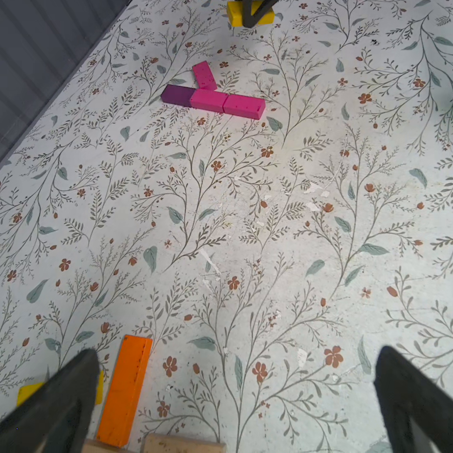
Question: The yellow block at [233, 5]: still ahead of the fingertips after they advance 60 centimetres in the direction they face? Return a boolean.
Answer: false

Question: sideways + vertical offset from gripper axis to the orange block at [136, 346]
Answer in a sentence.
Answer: In the gripper's frame, pointing the fingers straight at the orange block at [136, 346] calls for a shift of 10 centimetres left and 18 centimetres down.

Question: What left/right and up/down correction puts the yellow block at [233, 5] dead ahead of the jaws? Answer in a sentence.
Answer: The gripper is lined up with the yellow block at [233, 5] once it moves 0 centimetres left and 14 centimetres up.

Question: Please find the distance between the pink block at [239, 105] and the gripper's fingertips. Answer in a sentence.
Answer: The gap from the gripper tips to the pink block at [239, 105] is around 38 centimetres.

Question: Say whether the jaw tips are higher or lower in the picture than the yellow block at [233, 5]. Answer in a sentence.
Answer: In the picture, the jaw tips appear lower than the yellow block at [233, 5].

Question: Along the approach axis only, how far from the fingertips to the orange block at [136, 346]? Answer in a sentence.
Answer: Projected onto the approach axis, the distance from the fingertips to the orange block at [136, 346] comes to 14 centimetres.

